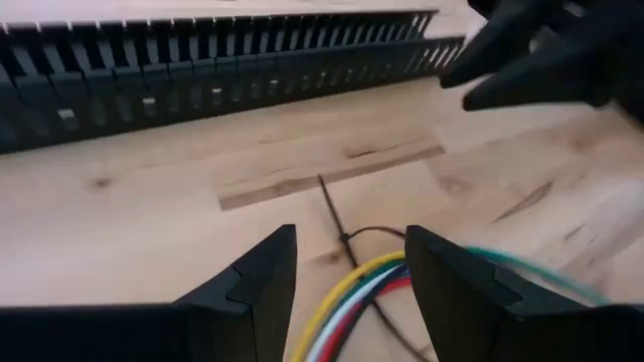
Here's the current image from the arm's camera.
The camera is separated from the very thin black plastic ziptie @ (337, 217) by 8.6 in.
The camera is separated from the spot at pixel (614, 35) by 6.0 in.
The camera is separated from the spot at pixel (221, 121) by 9.4 in.
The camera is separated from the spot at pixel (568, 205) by 11.6 in.
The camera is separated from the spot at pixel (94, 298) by 6.1 in.
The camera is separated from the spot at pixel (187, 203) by 7.7 in.
